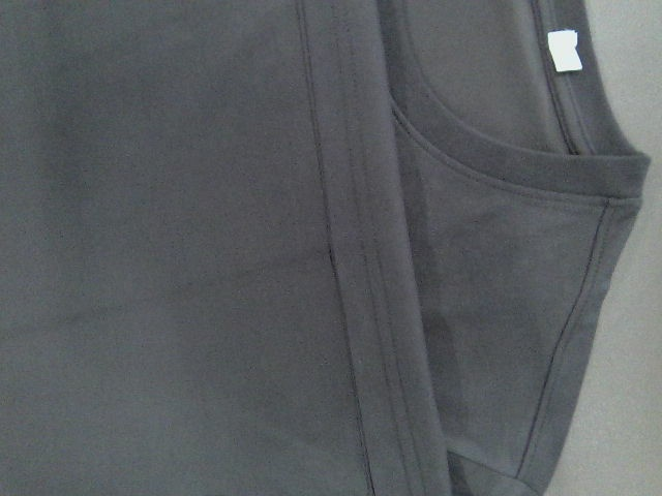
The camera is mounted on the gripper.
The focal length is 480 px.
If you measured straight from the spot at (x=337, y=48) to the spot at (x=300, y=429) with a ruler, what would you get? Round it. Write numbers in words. Eighteen centimetres.
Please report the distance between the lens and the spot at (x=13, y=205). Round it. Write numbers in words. Twenty-four centimetres.
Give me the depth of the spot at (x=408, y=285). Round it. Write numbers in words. Twenty-one centimetres.
